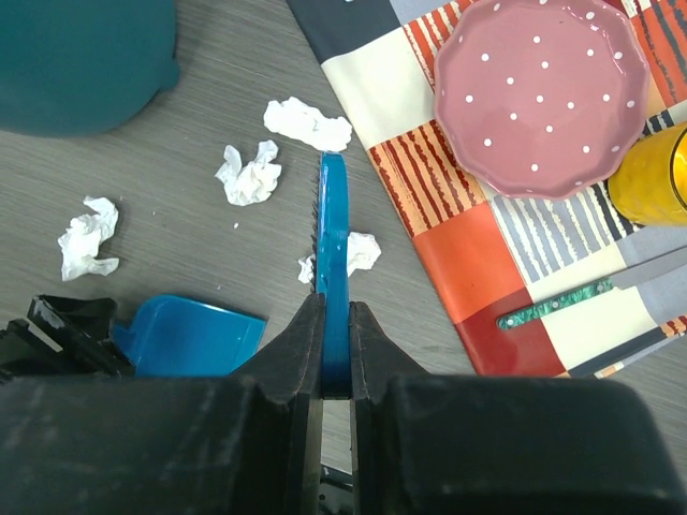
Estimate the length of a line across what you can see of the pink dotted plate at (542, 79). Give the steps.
Actual size: about 19.0 cm
Opposite edges: (436, 99), (645, 99)
Apparent size = 645 - 436 = 209 px
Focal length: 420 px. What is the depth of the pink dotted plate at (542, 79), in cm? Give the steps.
Depth = focal length * actual size / apparent size = 420 * 19.0 / 209 = 38.2 cm
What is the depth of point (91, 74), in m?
0.288
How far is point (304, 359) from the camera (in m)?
0.090
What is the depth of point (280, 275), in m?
0.405
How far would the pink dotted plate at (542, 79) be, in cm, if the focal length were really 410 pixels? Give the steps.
Depth = focal length * actual size / apparent size = 410 * 19.0 / 209 = 37.3 cm
